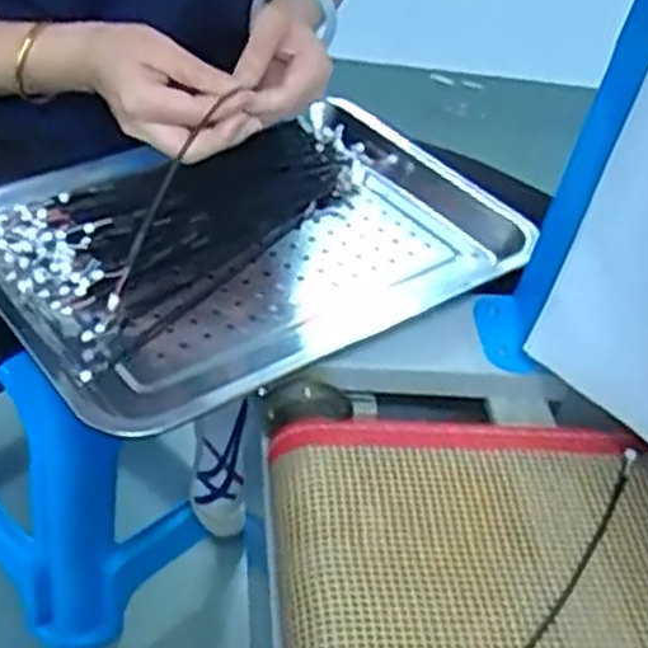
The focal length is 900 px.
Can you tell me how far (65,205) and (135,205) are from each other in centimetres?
5.3

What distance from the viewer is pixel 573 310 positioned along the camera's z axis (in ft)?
2.036

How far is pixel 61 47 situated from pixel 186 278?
20.0 cm

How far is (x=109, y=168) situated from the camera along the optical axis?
734mm

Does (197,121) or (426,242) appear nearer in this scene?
(197,121)

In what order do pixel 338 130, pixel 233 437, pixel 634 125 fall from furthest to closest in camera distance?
pixel 233 437
pixel 338 130
pixel 634 125

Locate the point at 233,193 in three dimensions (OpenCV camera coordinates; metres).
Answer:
(-0.075, -0.106, 0.743)

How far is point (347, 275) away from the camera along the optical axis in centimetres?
70.0

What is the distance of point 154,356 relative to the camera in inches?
23.88

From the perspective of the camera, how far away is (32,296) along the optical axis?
0.638m

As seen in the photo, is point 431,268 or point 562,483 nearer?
point 562,483

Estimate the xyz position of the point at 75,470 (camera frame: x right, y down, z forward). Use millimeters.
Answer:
(-264, 156, 936)

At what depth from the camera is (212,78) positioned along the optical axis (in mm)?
647

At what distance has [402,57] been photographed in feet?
6.870

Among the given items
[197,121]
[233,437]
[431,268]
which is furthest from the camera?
[233,437]

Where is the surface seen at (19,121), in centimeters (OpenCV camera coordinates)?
(-26.0, -17.3, 76.5)

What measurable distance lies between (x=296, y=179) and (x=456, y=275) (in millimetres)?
164

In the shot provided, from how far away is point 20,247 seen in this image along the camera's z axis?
0.660m

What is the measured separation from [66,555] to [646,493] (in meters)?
0.665

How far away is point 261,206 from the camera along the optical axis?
0.740 meters

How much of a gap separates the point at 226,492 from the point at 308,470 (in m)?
0.476

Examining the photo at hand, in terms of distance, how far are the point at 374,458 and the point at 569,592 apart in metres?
0.139

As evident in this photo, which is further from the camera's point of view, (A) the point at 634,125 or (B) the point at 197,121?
(B) the point at 197,121
